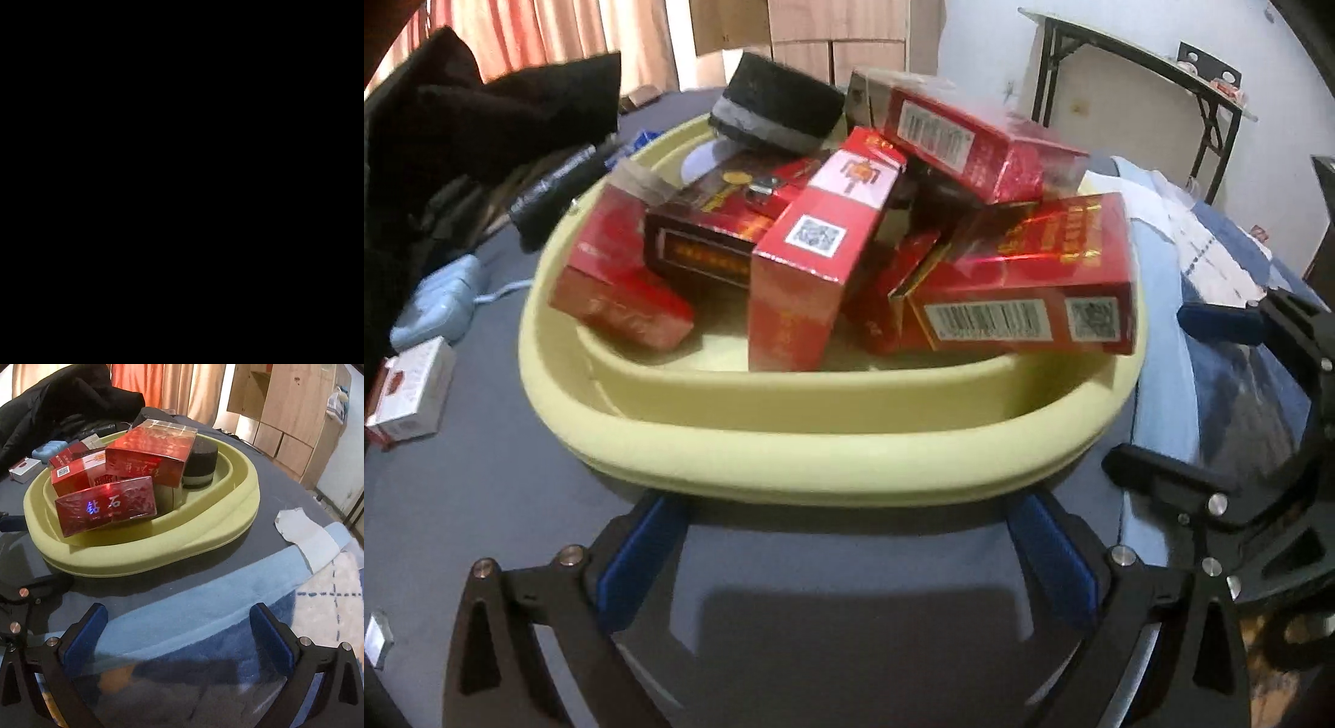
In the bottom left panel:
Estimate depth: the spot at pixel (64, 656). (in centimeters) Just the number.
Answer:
5.0
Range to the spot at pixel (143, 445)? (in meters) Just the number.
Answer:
0.107
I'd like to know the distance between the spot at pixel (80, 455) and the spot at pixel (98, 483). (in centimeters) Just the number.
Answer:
7.4
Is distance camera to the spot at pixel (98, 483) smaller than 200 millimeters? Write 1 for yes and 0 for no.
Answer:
1
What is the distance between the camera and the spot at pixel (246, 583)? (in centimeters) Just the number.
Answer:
11.9
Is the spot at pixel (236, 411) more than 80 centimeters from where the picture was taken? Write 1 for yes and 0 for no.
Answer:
1
